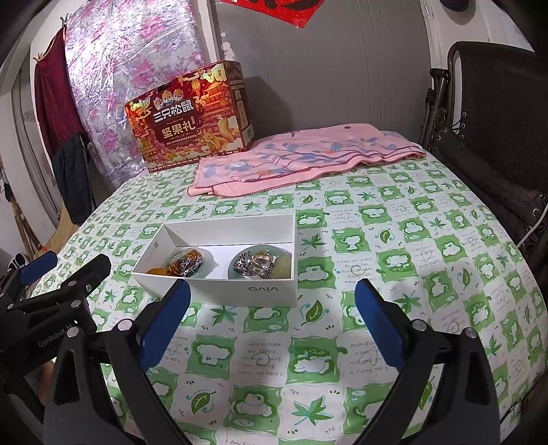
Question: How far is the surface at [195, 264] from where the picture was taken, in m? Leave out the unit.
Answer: 0.240

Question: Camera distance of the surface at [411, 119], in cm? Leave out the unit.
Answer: 59.6

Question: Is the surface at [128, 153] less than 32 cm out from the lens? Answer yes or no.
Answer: No

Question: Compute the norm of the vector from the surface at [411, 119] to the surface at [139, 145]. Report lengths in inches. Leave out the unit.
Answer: 39.6

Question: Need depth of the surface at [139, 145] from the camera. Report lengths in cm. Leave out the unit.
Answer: 60.3

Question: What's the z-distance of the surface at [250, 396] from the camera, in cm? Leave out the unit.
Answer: 12.7

